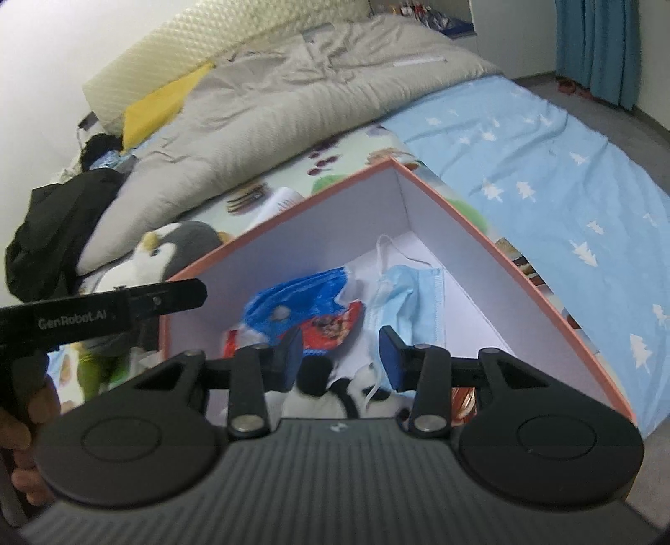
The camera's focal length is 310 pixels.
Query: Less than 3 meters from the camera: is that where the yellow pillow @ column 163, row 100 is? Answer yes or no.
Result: yes
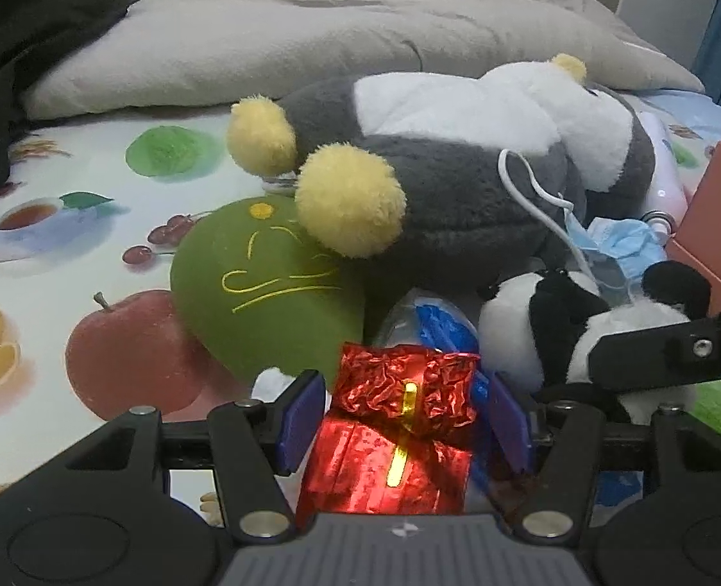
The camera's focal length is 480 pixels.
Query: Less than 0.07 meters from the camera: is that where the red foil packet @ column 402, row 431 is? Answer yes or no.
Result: no
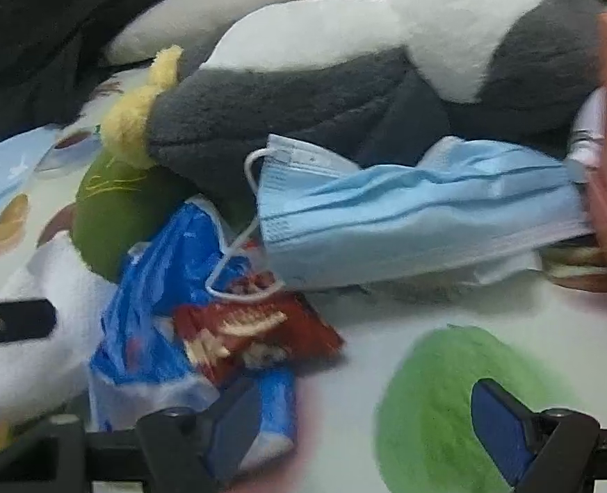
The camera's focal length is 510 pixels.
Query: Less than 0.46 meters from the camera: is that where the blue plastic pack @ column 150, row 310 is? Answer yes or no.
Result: yes
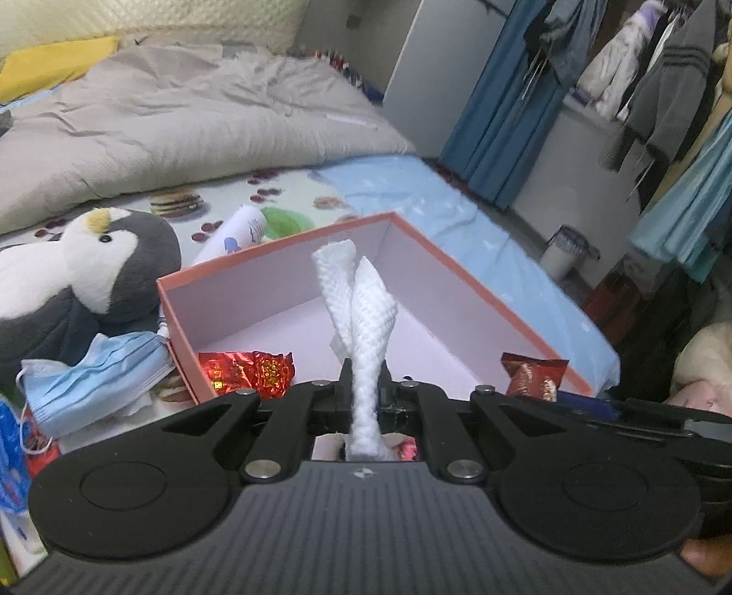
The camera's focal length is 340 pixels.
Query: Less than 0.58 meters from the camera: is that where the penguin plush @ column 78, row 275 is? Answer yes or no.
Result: yes
